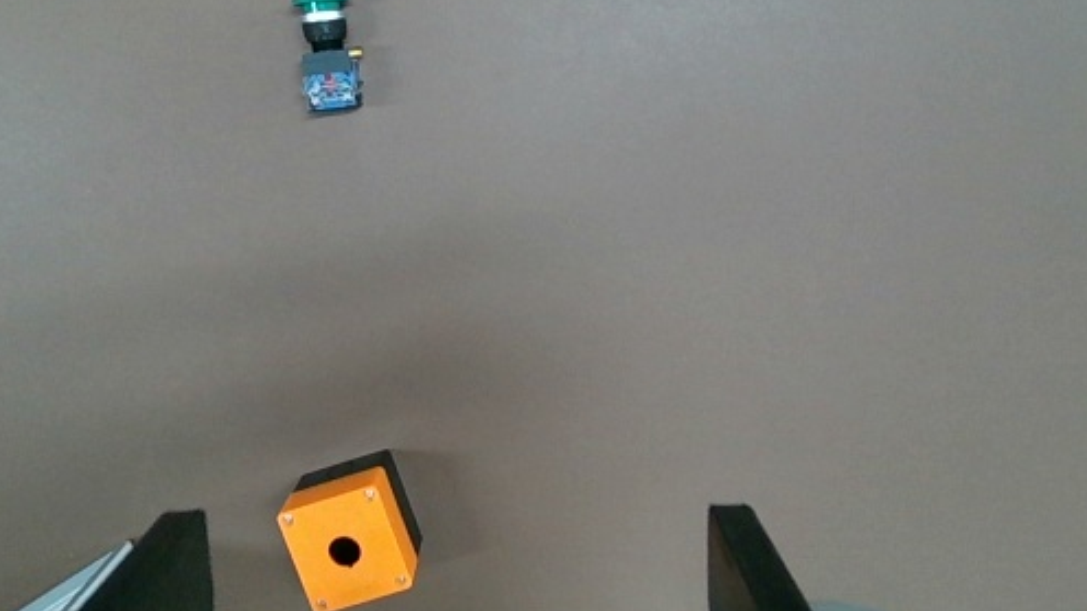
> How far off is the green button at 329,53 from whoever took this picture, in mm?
Looking through the camera, the green button at 329,53 is about 561 mm away.
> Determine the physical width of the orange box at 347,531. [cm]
Measured across, the orange box at 347,531 comes to 8.5 cm.
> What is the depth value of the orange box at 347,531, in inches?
The distance from the camera to the orange box at 347,531 is 22.4 in.
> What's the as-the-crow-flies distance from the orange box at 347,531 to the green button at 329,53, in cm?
In the real scene, the orange box at 347,531 and the green button at 329,53 are separated by 32.0 cm, point to point.
